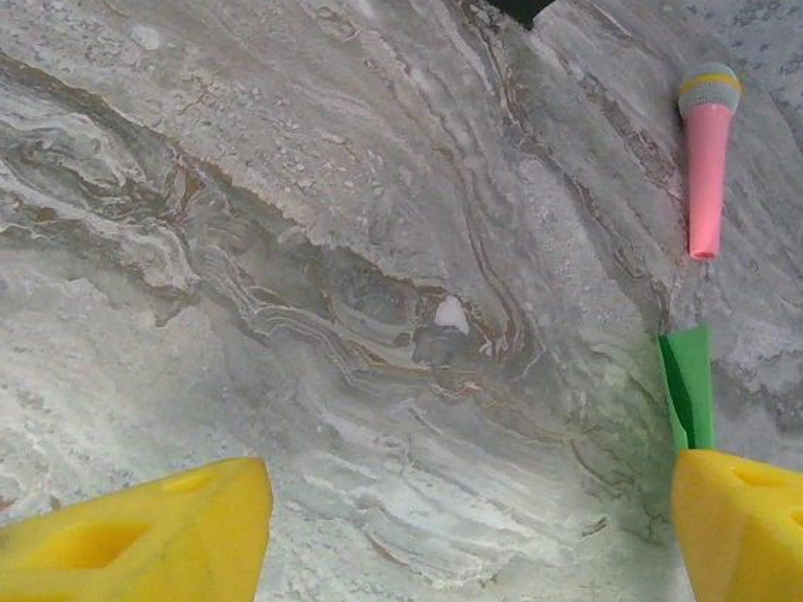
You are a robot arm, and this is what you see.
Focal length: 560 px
What is the lateral distance, with direction, from the gripper tips to the green paper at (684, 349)?
a. 6.0 inches right
b. 6.0 inches left

a.

Would a 18 inches advance of the TCP along its approach vector fall short of the green paper?
a. Yes
b. No

b.

